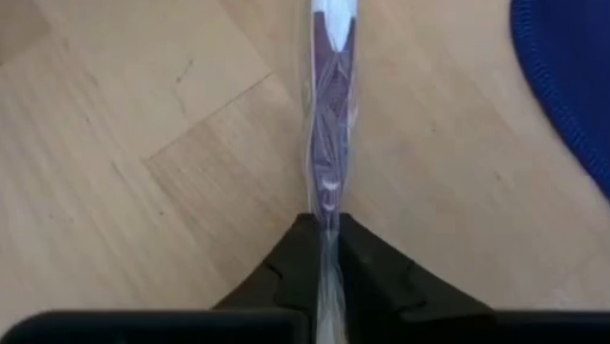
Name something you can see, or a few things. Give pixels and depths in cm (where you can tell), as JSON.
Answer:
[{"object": "dark blue mat", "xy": [606, 78], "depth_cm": 11.9}, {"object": "handle", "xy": [327, 212], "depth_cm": 10.7}, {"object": "clear wrapper", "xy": [329, 125]}]

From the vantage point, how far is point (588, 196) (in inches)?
4.58

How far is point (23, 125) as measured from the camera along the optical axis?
4.31 inches

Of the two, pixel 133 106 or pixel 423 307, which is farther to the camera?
pixel 133 106

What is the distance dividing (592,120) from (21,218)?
169 millimetres

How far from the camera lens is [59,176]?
10.9 cm

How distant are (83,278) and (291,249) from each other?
0.07 m

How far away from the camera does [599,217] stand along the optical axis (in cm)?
11.6

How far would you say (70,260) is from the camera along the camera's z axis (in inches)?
4.20

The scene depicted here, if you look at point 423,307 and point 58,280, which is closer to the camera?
point 423,307

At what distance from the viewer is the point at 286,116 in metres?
0.11

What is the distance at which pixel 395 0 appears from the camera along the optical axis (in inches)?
4.74

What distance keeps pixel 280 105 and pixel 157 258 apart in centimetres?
5.6

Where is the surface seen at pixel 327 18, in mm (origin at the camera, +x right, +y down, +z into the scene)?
(6, -46, 116)

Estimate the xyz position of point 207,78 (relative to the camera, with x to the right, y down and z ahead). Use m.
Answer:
(-0.029, -0.028, 0.114)

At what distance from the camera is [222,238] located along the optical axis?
109mm

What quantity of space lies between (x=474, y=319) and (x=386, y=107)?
0.08 meters

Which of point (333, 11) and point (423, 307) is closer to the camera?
point (423, 307)
